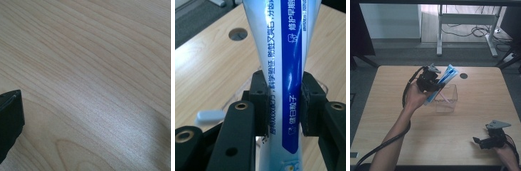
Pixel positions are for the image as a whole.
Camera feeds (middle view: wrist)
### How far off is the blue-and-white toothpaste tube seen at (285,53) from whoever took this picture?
About 0.085m

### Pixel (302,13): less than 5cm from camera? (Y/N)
N

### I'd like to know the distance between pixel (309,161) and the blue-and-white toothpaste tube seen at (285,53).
About 0.224m

